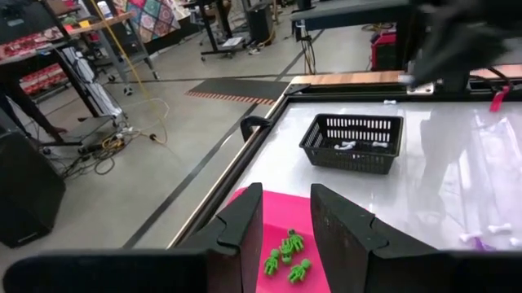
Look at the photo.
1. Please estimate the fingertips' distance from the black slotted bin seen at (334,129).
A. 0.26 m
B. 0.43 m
B
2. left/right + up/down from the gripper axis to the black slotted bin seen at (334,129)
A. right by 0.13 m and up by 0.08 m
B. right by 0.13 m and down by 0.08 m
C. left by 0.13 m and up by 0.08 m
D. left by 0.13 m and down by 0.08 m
B
